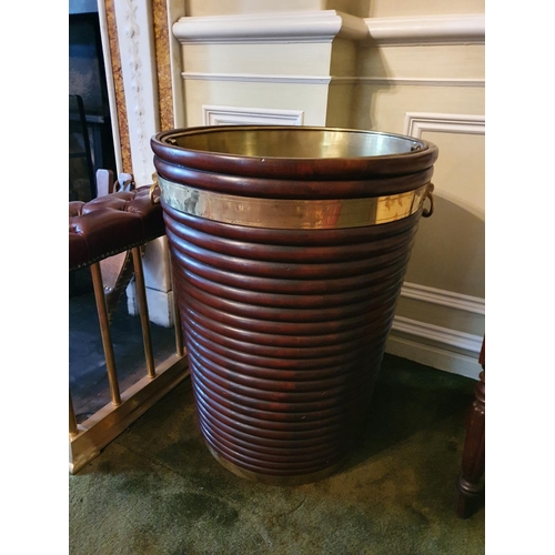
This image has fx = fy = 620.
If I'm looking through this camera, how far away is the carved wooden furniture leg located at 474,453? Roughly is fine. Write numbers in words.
one hundred twenty-seven centimetres

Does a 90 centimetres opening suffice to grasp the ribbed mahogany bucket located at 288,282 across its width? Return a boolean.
true

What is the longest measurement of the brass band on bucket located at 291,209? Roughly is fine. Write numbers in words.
forty-four centimetres

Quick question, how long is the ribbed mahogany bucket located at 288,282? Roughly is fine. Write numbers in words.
sixty-six centimetres

